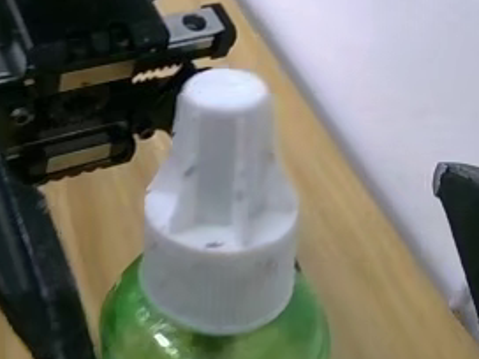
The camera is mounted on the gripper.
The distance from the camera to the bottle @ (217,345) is 12.3 cm.
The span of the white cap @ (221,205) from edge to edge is 2.5 cm.
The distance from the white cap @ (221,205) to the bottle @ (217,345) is 3.0 cm.
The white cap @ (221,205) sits 11.0 cm from the camera.
